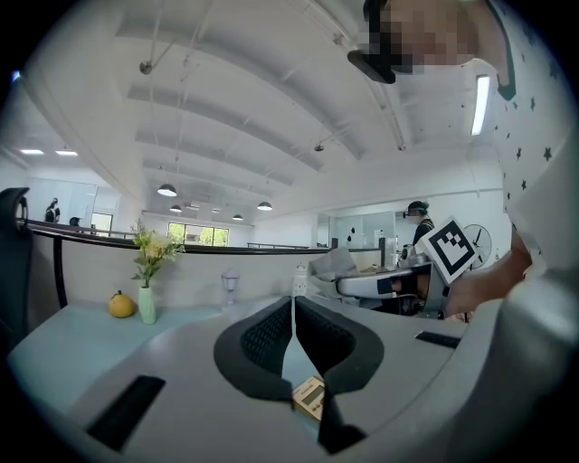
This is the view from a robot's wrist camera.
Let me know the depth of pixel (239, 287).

62.2 cm

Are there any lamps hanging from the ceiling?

Yes, several lamps hang from the ceiling in the background.

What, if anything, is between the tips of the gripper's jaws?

A small yellowish box-like object

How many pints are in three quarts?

Six pints

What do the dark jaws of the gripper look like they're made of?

Black plastic or rubber

